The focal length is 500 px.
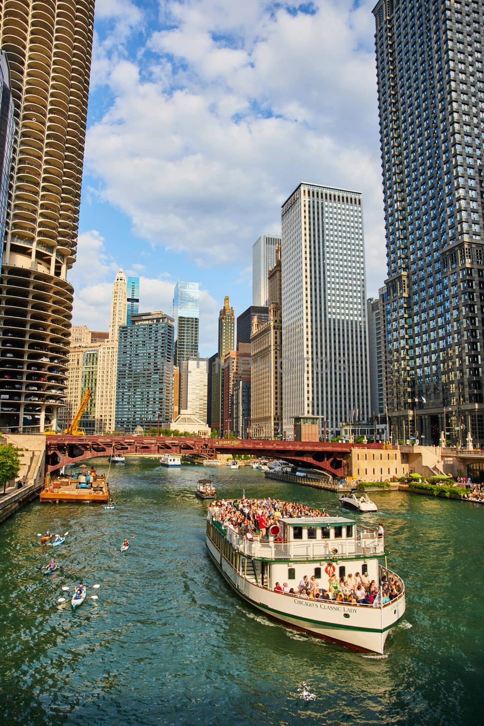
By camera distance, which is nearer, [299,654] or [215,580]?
[299,654]

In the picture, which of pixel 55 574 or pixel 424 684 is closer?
pixel 424 684

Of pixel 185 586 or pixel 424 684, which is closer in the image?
pixel 424 684

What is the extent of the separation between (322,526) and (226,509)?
1897cm

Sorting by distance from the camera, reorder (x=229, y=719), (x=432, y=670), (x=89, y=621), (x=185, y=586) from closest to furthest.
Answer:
(x=229, y=719), (x=432, y=670), (x=89, y=621), (x=185, y=586)

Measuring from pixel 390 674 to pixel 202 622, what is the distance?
508 inches

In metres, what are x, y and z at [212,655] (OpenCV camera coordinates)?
(-1.77, 17.25, 29.41)

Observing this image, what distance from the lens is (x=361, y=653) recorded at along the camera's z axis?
29.5m

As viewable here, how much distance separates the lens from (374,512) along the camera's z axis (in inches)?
3027

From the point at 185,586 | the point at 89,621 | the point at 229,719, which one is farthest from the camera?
the point at 185,586

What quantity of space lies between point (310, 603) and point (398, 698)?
7.24m

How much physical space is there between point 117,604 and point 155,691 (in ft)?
43.3

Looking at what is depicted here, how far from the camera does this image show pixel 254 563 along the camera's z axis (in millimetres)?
37250

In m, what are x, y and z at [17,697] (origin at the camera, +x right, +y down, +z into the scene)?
(-11.17, 16.65, 24.84)

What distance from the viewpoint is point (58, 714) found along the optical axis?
2353 cm

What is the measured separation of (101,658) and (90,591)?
12066 millimetres

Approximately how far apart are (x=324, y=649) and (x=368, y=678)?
11.9 feet

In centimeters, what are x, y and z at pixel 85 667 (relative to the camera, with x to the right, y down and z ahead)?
(-873, 1702, 2789)

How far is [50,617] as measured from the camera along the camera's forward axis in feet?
114

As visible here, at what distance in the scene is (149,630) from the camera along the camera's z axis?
33.1 m

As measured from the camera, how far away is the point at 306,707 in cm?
2423

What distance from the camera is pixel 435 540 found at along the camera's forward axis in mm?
56656

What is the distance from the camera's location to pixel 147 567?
46469 mm
